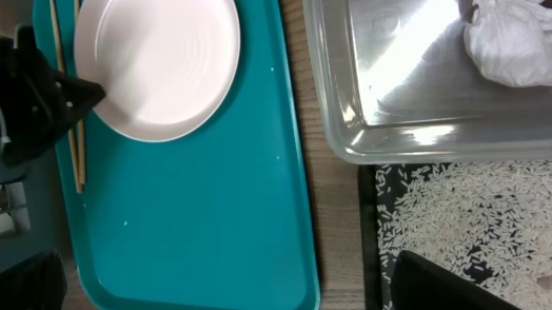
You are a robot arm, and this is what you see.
[request] Please give the horizontal and the vertical move that line up the jaws with the white tissue.
A: left: 0.175 meters; up: 0.048 meters B: right: 0.175 meters; up: 0.048 meters C: left: 0.175 meters; down: 0.048 meters D: right: 0.175 meters; down: 0.048 meters
[reply] B
[request] How far to go forward till I'm level with the white tissue?
A: 0.144 meters B: 0.081 meters
[reply] A
